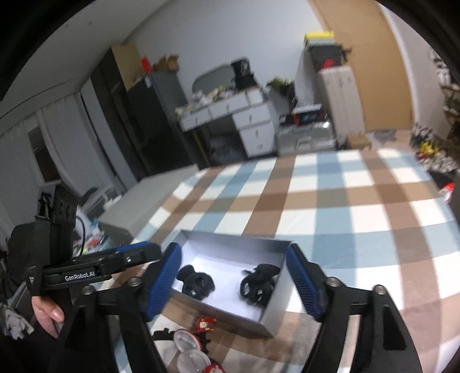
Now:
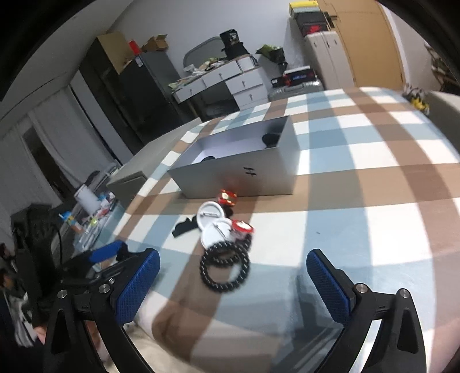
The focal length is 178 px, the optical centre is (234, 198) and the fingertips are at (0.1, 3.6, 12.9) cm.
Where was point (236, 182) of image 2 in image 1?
[216, 314]
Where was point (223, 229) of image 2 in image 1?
[198, 363]
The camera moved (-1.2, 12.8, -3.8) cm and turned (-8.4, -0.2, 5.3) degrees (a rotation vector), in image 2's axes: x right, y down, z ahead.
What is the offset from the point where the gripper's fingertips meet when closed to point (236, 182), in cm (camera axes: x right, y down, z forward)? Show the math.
Match in image 1: (216, 314)
Lens distortion: too large to triangulate
Depth by eye ≈ 22.3 cm
Right of the camera = (x − centre x) × depth / focal length = (236 − 234) × 22.3 / 178 = 0.3 cm
Down from the camera = (y − centre y) × depth / focal length = (182 − 198) × 22.3 / 178 = -2.0 cm
From the fingertips = (right, down, depth) − fingertips = (0.3, -2.0, 22.3) − (0.1, 3.6, 12.9) = (0.2, -5.6, 9.4) cm
Between the fingers? no
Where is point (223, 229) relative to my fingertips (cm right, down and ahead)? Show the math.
Match in image 1: (198, 363)
Lens distortion: too large to triangulate
Depth by eye ≈ 19.2 cm
Right of the camera = (x − centre x) × depth / focal length = (223 − 234) × 19.2 / 178 = -1.2 cm
Down from the camera = (y − centre y) × depth / focal length = (229 − 198) × 19.2 / 178 = 3.3 cm
From the fingertips = (right, down, depth) − fingertips = (-1.2, 3.3, 19.2) − (0.1, 3.6, 12.9) = (-1.3, -0.3, 6.3) cm
Between the fingers? no
